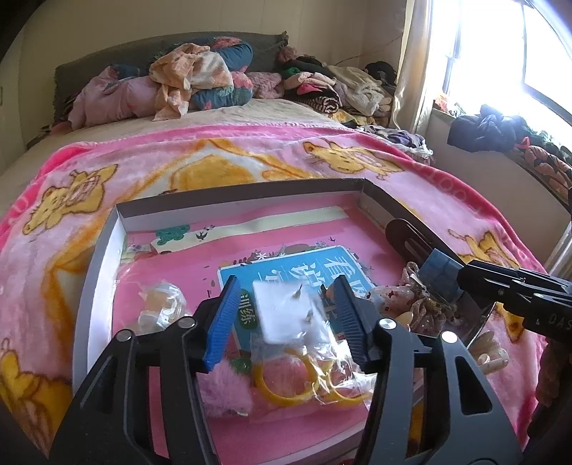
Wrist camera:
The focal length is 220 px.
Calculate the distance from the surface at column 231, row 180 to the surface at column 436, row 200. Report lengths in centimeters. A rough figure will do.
Somewhere around 37 cm.
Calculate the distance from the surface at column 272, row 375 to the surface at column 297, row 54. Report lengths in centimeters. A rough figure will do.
Somewhere around 207 cm.
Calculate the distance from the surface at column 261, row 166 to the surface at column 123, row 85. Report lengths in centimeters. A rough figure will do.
Somewhere around 102 cm.
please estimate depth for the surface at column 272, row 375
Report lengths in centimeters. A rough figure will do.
Maybe 10 cm.
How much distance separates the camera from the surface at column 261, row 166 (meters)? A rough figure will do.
Approximately 0.36 m.
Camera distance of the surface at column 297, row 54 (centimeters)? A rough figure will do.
That's 146 cm.
